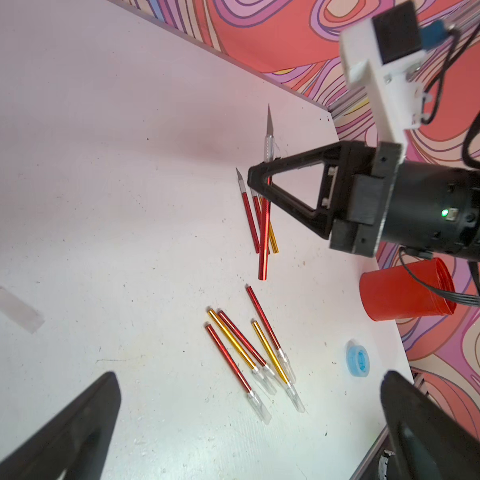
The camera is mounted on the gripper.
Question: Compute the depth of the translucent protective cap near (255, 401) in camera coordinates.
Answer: about 0.331 m

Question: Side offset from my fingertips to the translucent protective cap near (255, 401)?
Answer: right: 0.007 m

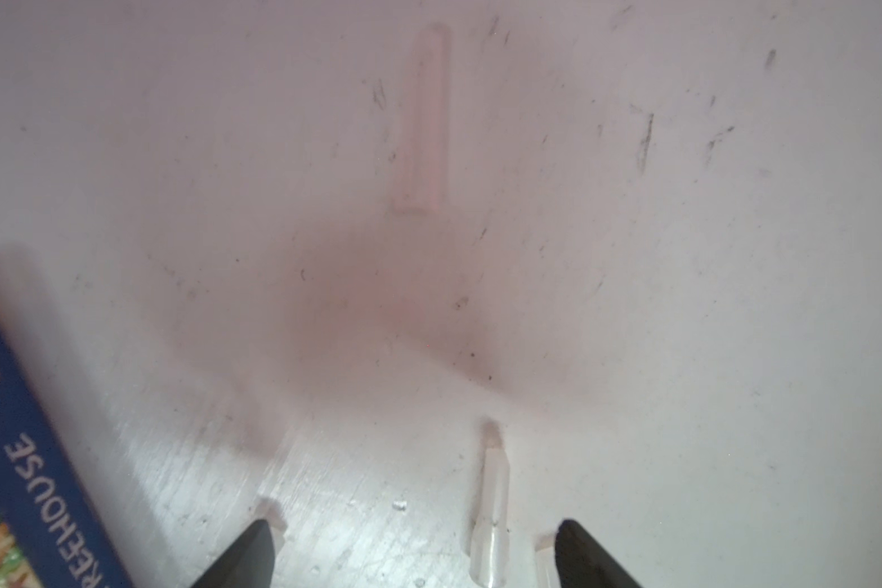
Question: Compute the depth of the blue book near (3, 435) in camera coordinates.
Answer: about 0.085 m

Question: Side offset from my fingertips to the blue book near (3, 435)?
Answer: left: 0.093 m

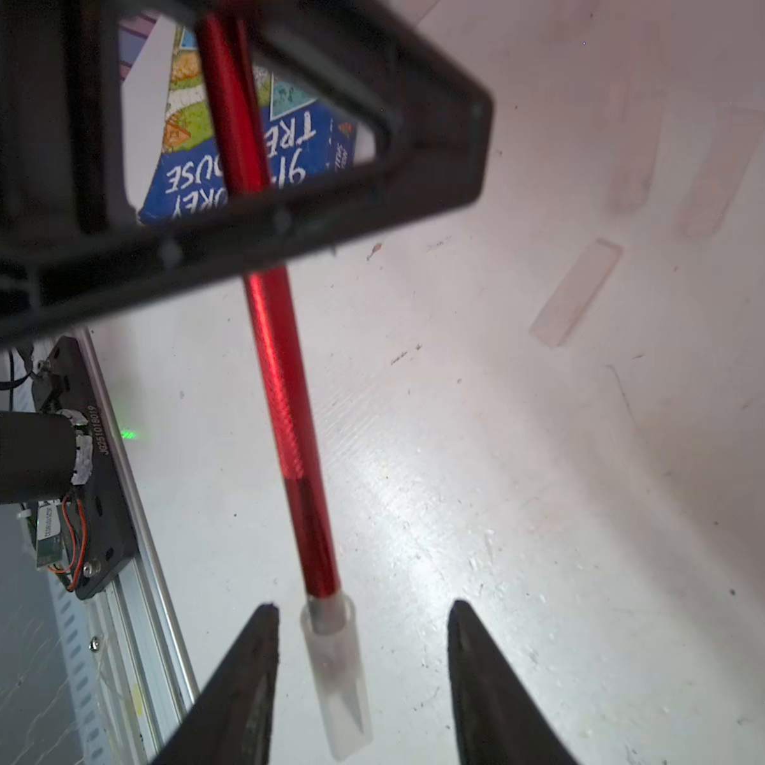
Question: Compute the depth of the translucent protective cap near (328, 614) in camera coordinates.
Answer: about 0.085 m

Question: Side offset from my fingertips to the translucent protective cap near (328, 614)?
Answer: left: 0.008 m

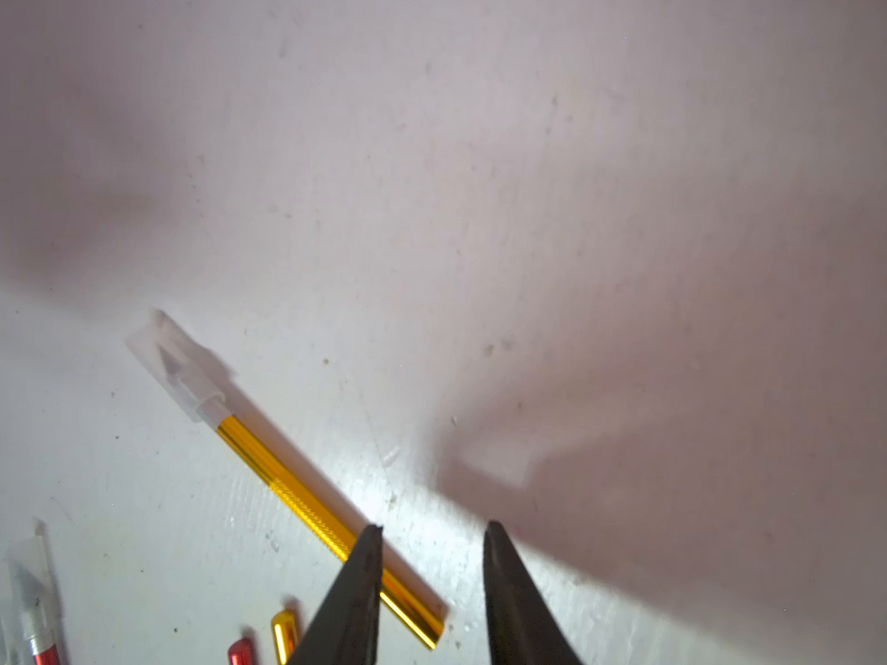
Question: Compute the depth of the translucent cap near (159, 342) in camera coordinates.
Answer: about 0.147 m

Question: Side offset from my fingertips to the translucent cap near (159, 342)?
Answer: left: 0.110 m

